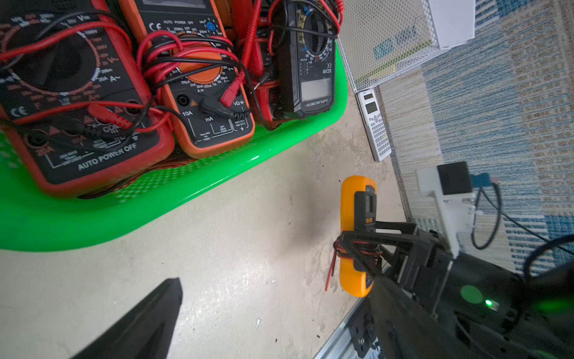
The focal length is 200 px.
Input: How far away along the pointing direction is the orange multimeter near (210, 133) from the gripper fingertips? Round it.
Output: 11 centimetres.
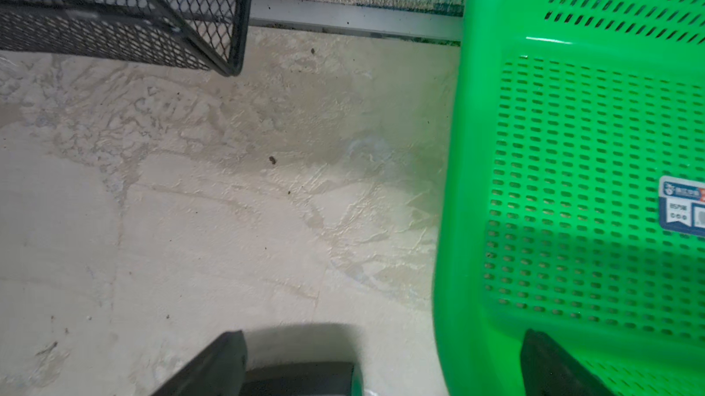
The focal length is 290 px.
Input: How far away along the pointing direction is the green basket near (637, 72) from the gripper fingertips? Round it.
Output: 16 centimetres.
